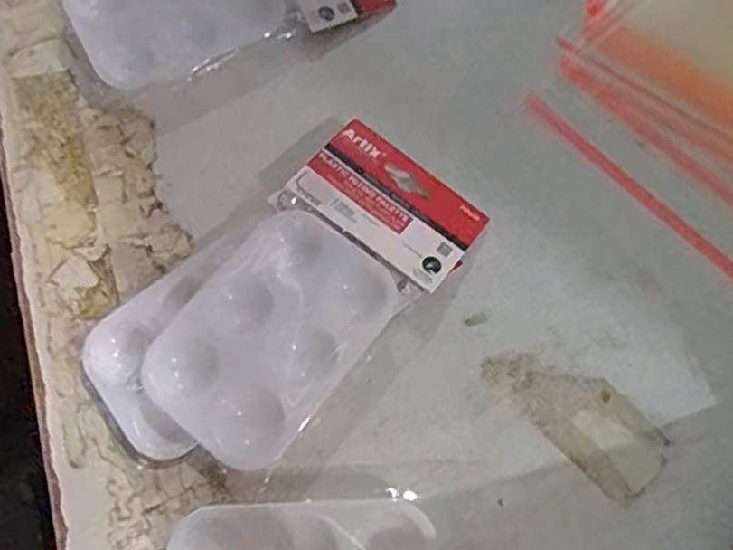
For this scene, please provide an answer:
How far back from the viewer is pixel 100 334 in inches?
13.54

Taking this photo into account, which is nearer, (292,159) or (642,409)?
(642,409)

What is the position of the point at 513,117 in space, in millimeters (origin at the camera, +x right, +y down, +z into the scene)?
(90, -97, 388)

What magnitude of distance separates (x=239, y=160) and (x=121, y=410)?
157 millimetres

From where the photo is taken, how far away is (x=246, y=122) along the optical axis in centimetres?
39.6

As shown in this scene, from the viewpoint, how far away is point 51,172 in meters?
0.397

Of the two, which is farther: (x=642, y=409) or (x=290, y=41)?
(x=290, y=41)

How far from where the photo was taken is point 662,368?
0.330 m

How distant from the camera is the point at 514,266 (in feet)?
1.157

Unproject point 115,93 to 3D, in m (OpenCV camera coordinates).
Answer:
(-0.156, -0.113, 0.403)

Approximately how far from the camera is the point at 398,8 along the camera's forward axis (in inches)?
16.64

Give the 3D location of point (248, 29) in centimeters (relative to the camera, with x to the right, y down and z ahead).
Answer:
(-7.5, -15.5, 40.7)

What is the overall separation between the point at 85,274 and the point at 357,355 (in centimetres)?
16.6

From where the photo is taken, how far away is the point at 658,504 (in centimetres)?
30.7

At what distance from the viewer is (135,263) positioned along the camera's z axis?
36.9 centimetres

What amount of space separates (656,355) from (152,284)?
0.274 metres

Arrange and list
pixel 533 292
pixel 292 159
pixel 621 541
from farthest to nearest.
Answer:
pixel 292 159, pixel 533 292, pixel 621 541

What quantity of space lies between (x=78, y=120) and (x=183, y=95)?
68mm

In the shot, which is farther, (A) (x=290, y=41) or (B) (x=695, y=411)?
(A) (x=290, y=41)

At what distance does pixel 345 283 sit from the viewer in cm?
33.3

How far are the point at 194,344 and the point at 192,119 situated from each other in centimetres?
15.4

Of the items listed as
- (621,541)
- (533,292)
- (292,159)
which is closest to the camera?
(621,541)

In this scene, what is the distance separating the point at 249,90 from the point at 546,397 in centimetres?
25.6
